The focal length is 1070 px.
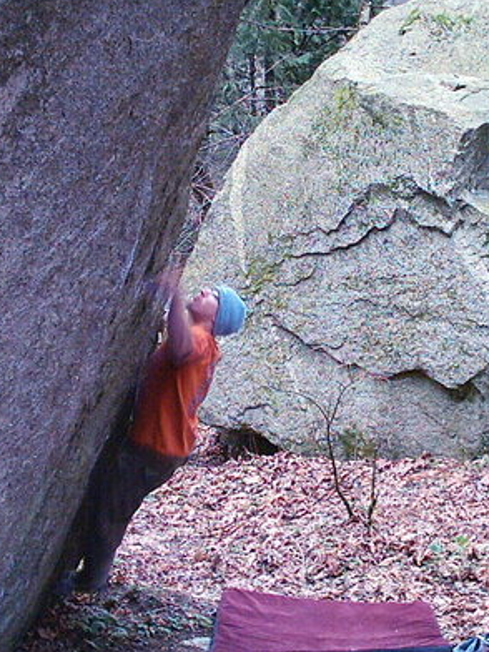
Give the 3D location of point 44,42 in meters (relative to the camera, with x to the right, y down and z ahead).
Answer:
(-0.52, -0.73, 2.77)

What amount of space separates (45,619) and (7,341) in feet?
8.77

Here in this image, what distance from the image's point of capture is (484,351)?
353 inches

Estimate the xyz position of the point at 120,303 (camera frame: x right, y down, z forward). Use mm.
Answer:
(-438, -80, 3805)

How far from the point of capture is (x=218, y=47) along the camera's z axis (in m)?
3.70

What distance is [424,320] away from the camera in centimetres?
922

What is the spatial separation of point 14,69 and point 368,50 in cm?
813

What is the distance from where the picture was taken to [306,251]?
31.9 ft

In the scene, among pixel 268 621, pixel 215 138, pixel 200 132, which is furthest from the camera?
pixel 215 138

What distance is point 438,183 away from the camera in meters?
9.16

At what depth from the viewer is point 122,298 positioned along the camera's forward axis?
150 inches

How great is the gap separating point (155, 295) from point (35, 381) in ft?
4.71

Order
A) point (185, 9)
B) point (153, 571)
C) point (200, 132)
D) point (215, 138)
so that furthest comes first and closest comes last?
point (215, 138) > point (153, 571) > point (200, 132) > point (185, 9)

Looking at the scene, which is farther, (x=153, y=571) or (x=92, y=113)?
(x=153, y=571)

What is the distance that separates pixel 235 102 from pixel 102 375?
10473 millimetres

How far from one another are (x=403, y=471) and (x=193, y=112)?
18.6ft

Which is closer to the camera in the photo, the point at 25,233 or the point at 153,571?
the point at 25,233

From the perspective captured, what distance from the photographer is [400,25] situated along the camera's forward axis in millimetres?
10632

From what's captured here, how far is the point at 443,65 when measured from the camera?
10125 millimetres

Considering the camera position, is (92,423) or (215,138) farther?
(215,138)

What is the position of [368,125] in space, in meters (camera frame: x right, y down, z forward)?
(1.11, -1.80, 9.59)

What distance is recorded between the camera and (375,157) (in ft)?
31.1

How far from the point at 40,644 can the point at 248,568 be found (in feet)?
7.80
